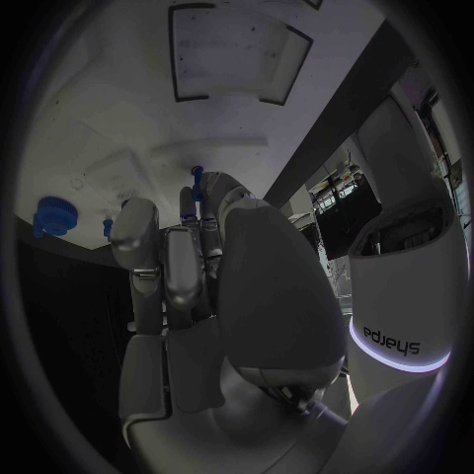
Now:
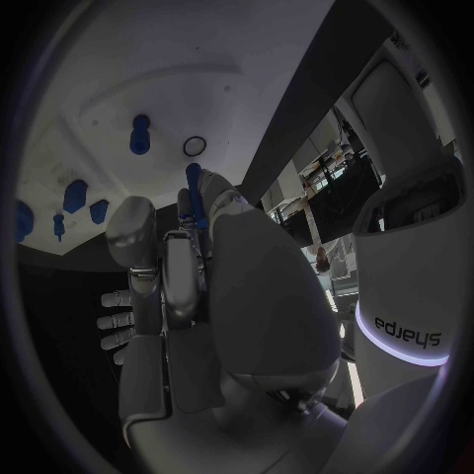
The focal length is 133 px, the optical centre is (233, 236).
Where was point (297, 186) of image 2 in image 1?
[307, 203]
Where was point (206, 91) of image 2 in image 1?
[243, 153]
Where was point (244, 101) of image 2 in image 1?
[267, 156]
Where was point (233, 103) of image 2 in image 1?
[259, 159]
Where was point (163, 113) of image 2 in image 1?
[212, 164]
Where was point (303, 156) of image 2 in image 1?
[313, 175]
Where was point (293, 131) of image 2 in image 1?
[302, 170]
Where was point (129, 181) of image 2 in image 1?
[174, 202]
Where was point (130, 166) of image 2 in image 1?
[178, 193]
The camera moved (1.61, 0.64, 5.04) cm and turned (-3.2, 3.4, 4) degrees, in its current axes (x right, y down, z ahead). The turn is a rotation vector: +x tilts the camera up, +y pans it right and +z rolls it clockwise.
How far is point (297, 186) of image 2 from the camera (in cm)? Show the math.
In image 1: (307, 203)
Lens distortion: too large to triangulate
Depth by eye ≈ 144.1 cm
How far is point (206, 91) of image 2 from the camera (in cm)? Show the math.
In image 1: (243, 153)
Lens distortion: too large to triangulate
Depth by eye ≈ 7.0 cm
